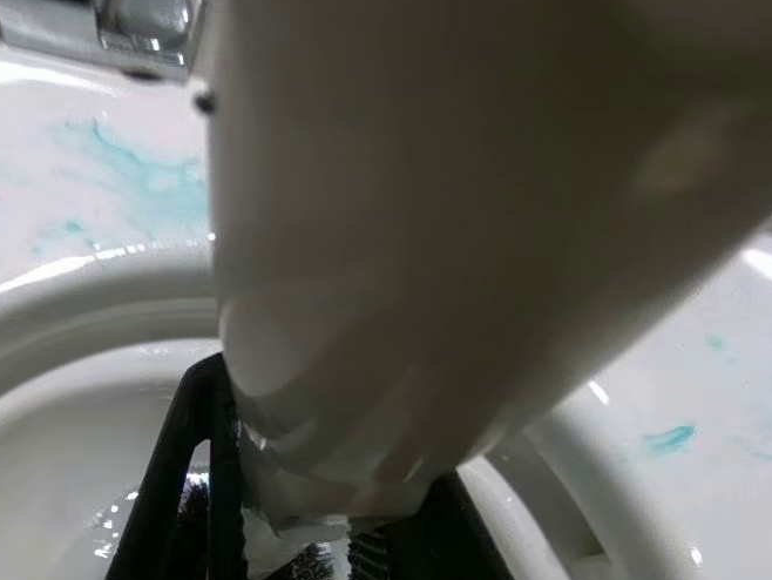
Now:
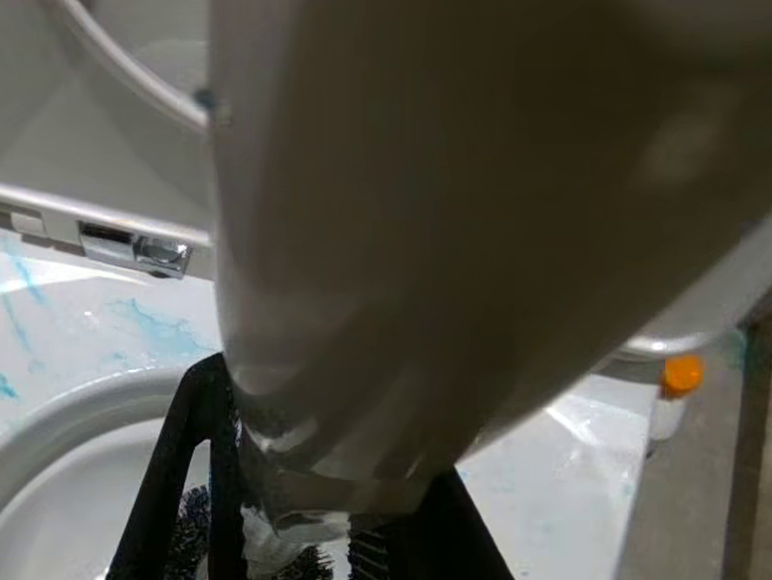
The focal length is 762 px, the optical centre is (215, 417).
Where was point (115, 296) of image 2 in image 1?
[62, 115]
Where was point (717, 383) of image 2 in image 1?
out of view
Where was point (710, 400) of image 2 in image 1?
hidden
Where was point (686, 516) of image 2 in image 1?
hidden
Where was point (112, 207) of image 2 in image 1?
out of view
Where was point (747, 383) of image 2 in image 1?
out of view
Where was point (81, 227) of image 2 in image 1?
out of view
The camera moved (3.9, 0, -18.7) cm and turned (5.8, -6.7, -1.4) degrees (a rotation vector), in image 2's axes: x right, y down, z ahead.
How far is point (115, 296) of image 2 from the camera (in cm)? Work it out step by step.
Same point in image 1: (62, 115)
Lens distortion: small
Corrected for the turn = (62, 115) rotated by (-5.8, 6.7, 1.4) degrees = (163, 203)
Parallax in y = 203 - 296 = -93 px
Pixels from centre = 203 - 417 = -214 px
Depth = (focal length * move down - pixels from centre * move ahead) / parallax = (762 * 0 - (-214) * (-18.7)) / (-93) = (0 - 4001.8) / (-93) = -4001.8 / (-93) = 43.0 cm
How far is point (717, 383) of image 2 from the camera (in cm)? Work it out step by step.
Same point in image 1: out of view, so can't triangulate
Depth by eye ~ 83.0 cm
